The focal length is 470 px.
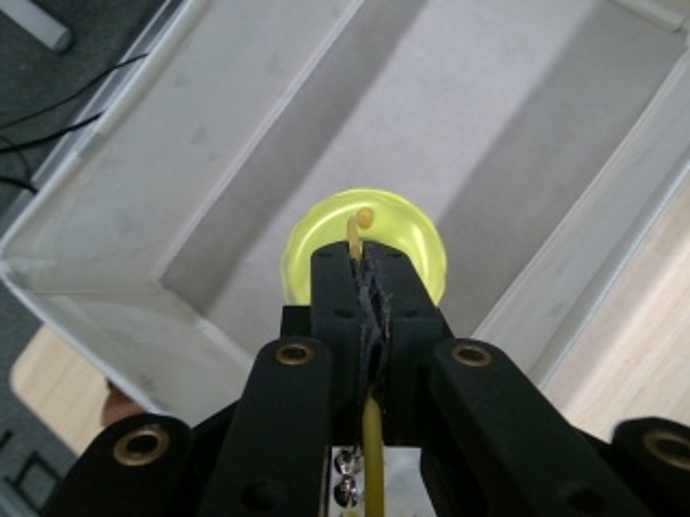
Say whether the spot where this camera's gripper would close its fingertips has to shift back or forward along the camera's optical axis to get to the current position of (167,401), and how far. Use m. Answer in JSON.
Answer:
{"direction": "forward", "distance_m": 0.134}

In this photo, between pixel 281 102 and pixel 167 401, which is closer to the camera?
pixel 167 401

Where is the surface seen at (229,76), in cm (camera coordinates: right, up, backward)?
(-9.0, 14.2, -35.9)

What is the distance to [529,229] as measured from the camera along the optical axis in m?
0.409

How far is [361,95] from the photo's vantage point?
441 mm

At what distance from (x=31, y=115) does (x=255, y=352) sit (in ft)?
4.102

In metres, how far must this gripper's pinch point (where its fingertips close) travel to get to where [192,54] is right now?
0.263

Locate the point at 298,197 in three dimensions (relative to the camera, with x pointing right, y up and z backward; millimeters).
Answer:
(-44, 57, -435)

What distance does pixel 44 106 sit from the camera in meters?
1.249

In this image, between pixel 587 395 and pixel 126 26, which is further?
pixel 126 26

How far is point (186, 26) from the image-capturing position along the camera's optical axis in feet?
0.941

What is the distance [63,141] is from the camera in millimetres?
1231

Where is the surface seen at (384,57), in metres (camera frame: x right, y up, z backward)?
(0.037, 0.190, -0.443)

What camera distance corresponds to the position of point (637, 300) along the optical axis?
40.1 centimetres

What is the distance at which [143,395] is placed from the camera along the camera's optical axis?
238mm

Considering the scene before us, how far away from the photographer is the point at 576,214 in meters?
0.403

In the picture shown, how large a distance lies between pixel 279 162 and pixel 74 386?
30.0 centimetres

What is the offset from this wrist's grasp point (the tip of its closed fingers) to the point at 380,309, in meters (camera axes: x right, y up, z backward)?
(0.005, -0.002, 0.021)

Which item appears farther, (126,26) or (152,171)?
(126,26)

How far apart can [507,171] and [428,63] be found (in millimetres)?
125

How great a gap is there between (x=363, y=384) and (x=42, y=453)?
1369 millimetres

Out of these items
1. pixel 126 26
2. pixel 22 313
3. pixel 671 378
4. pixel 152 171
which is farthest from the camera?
pixel 126 26

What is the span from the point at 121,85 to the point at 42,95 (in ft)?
0.804

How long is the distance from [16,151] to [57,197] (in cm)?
125.1

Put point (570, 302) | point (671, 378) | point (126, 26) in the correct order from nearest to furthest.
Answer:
1. point (570, 302)
2. point (671, 378)
3. point (126, 26)

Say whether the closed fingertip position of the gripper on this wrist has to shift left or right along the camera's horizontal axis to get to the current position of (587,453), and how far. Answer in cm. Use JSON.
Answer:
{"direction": "right", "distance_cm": 2.6}

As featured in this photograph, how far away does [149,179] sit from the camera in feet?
1.138
